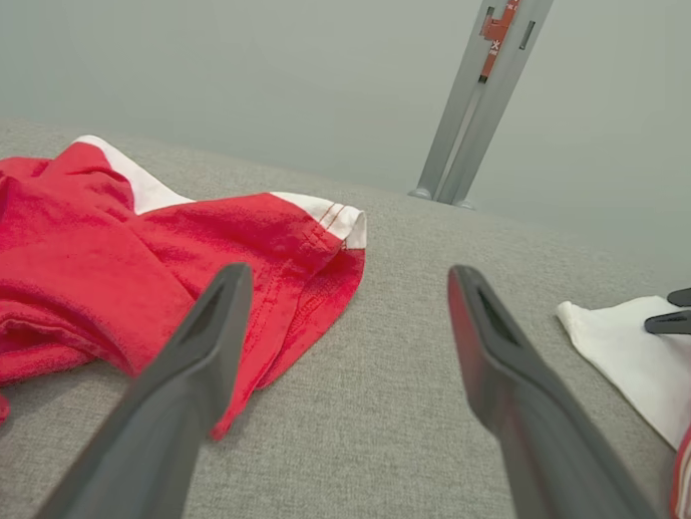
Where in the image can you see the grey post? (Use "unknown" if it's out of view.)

(510,72)

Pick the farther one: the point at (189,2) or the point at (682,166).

The point at (682,166).

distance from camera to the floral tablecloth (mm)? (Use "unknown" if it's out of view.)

unknown

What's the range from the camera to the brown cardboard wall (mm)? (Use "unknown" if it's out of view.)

unknown

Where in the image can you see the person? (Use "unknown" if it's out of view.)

unknown

